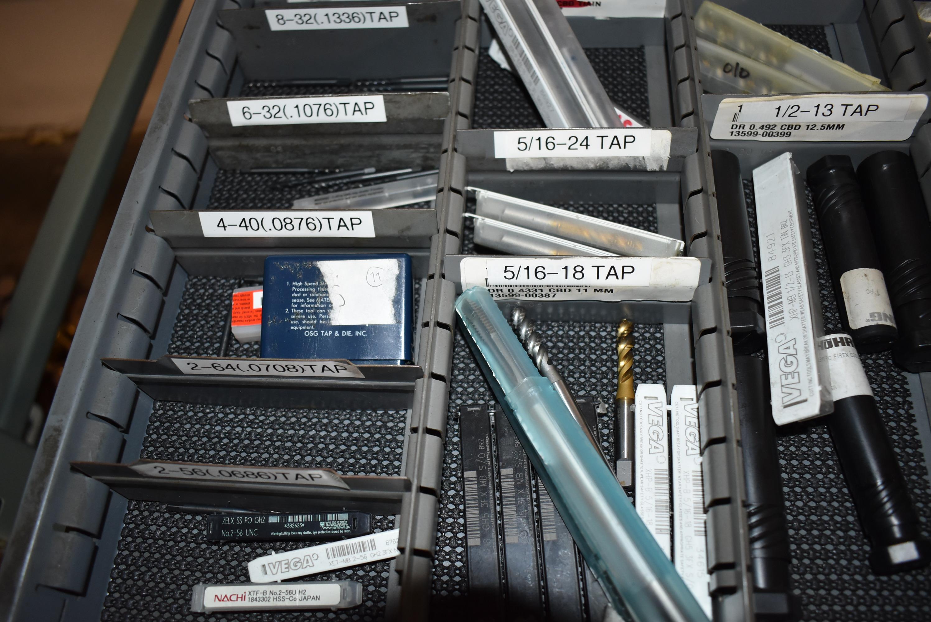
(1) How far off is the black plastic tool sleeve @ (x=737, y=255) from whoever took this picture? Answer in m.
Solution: 0.318 metres
